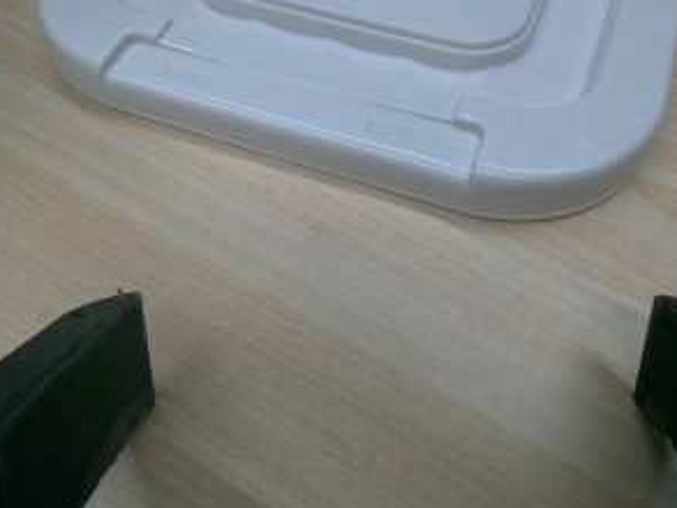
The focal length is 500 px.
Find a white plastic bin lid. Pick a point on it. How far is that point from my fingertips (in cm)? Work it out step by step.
Where the fingertips would meet: pixel (387, 306), depth ≈ 11.2 cm
White plastic bin lid: pixel (479, 105), depth ≈ 11.4 cm
Forward = object depth − fingertip depth = 11.4 − 11.2 = 0.2 cm
Right of the fingertips ≈ 2.1 cm
Down from the fingertips ≈ -4.6 cm
Distance = √(forward² + right² + down²) = √(0.2² + 2.1² + (-4.6)²) = 5.1 cm
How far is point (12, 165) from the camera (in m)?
0.12
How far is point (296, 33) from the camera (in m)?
0.14
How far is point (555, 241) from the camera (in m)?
0.11
